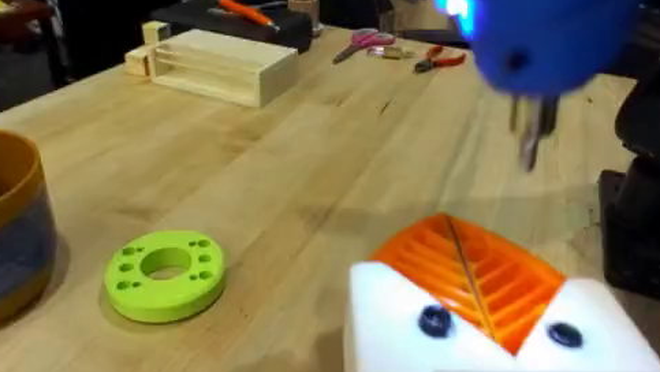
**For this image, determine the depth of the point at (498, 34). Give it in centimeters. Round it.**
11 cm

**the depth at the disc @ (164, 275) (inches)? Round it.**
15 in

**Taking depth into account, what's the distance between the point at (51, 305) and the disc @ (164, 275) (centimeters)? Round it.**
8 cm

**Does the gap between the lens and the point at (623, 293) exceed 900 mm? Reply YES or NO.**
NO

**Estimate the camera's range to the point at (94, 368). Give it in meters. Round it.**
0.32 m

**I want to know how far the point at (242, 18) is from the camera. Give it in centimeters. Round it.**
82 cm

